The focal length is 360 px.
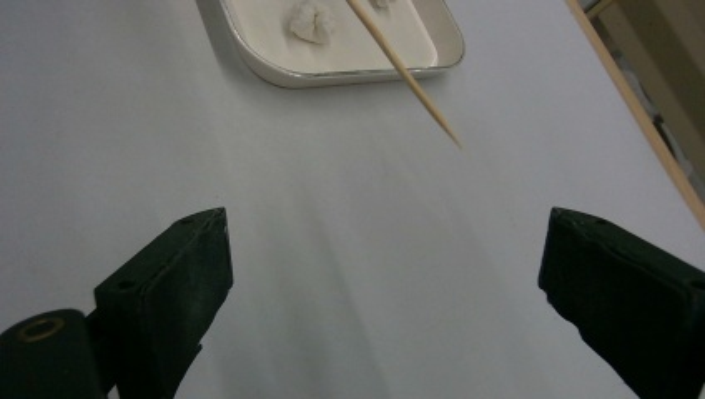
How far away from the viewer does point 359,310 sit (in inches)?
6.11

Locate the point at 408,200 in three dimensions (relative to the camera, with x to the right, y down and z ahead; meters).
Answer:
(0.029, 0.001, 0.189)

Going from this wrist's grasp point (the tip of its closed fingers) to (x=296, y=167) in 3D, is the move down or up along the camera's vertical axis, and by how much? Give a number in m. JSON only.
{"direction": "up", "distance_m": 0.021}

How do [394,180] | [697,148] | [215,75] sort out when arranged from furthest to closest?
[697,148] > [394,180] > [215,75]

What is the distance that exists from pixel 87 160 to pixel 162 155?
2.5 cm

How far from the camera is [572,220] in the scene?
0.264ft

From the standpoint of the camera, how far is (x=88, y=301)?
116 mm

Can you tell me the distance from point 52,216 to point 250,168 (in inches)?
2.75

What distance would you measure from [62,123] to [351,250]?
122 millimetres

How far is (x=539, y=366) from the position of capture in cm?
18.7

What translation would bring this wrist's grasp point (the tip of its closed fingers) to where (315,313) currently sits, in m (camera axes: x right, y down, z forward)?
(-0.024, 0.040, 0.034)

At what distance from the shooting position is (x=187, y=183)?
14.3 cm

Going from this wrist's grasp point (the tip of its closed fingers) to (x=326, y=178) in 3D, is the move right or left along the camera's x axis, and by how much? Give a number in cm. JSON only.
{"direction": "left", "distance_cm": 2.1}

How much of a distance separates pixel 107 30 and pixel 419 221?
165 millimetres

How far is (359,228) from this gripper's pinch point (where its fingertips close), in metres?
0.058

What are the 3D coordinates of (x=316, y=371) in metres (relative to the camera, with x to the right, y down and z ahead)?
(-0.013, 0.066, 0.138)

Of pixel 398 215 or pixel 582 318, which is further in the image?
pixel 398 215

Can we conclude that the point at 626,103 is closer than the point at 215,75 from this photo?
No

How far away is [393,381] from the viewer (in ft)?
0.492

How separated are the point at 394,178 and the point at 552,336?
12.4cm

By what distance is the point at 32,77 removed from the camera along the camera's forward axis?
0.435 feet

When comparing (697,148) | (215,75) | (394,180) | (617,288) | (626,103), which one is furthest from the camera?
(697,148)

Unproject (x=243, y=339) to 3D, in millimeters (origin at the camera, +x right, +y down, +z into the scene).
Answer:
(-39, 51, 131)

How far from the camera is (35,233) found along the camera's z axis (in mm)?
116

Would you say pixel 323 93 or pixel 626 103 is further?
pixel 626 103

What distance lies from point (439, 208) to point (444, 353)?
0.239ft

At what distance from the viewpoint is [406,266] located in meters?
0.174
